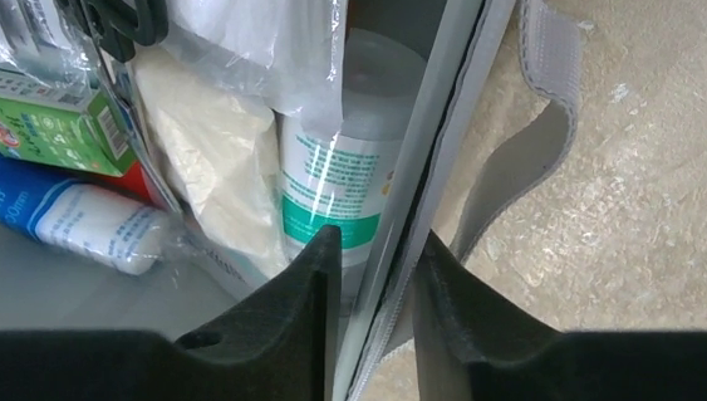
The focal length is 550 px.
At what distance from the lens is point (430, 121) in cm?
9.9

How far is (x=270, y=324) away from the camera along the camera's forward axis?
0.08 m

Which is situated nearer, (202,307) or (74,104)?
(74,104)

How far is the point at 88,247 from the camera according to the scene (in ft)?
0.74

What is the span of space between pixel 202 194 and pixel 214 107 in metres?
0.04

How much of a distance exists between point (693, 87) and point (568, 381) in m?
0.15

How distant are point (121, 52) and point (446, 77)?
10.2 cm

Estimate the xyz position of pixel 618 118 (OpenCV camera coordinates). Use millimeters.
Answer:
(84, -26, 168)

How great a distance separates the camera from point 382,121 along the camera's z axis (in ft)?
0.47

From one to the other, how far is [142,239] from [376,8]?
0.435 ft

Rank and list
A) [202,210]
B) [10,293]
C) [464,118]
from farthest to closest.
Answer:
[10,293], [202,210], [464,118]

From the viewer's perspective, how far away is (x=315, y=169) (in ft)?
0.50

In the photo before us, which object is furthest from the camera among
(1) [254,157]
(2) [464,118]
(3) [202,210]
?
(3) [202,210]

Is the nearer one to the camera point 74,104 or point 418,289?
point 418,289

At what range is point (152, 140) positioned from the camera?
190mm

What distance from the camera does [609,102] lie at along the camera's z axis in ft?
0.54

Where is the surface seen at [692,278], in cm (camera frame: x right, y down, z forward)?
(12.3, 2.8, 19.2)

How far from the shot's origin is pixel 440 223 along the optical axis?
0.712 feet

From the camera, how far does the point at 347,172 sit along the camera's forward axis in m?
0.15

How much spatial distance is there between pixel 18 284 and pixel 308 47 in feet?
0.61

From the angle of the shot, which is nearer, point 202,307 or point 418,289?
point 418,289

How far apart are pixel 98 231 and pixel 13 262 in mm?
49

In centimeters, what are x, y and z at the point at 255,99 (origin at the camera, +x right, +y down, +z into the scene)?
(-2.5, -2.6, 14.3)
